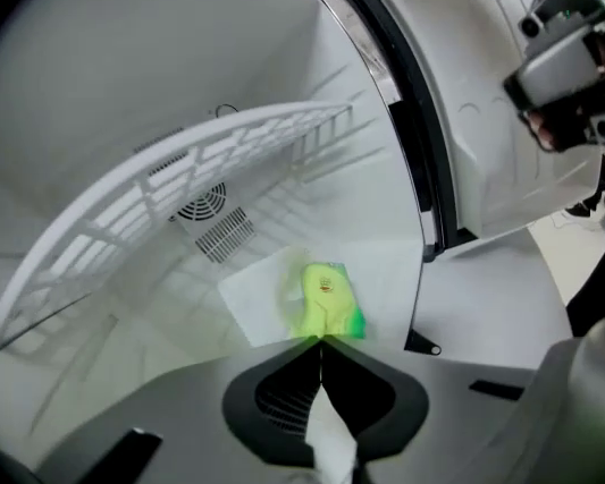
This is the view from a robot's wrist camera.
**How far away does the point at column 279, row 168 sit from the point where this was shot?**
Roughly 30.6 cm from the viewpoint.

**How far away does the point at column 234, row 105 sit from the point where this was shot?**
Roughly 24.4 cm from the viewpoint.

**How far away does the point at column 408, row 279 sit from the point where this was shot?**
Roughly 21.8 cm from the viewpoint.

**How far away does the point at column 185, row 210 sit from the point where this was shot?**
Roughly 19.4 cm from the viewpoint.

